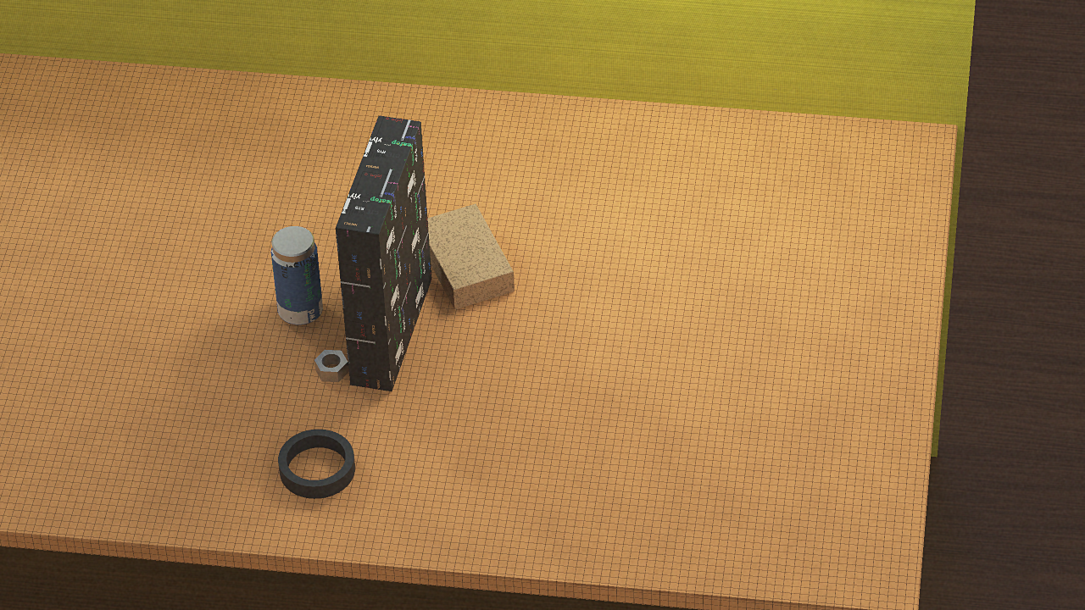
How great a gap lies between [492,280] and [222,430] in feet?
1.381

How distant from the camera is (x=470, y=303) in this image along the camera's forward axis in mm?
4807

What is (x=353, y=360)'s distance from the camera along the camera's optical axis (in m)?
4.677

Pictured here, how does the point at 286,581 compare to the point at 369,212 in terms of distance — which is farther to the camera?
the point at 286,581

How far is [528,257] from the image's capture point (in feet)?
15.973

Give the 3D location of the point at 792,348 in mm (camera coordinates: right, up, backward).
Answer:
(331, -58, -4741)

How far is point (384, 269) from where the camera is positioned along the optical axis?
14.931 ft

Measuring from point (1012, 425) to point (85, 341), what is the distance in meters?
1.567

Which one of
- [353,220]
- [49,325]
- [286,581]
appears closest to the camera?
[353,220]

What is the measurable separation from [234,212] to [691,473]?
785 mm

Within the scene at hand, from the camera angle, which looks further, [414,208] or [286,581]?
[286,581]

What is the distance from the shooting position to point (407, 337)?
474.7 centimetres

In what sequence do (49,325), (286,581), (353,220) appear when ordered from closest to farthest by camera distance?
(353,220), (49,325), (286,581)

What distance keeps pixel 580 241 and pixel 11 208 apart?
791 millimetres

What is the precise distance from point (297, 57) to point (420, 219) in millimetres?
491

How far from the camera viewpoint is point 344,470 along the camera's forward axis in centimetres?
458.2

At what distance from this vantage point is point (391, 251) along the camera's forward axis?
4.573 meters

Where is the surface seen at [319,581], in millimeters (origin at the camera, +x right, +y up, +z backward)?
(-336, -417, -5399)

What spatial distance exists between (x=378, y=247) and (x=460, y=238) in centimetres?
34.6

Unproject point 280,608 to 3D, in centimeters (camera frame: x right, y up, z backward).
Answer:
(-39.1, -45.5, -536.5)

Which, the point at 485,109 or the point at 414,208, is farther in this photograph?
the point at 485,109

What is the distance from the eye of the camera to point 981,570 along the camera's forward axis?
5382 mm

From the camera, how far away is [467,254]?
4.819 metres
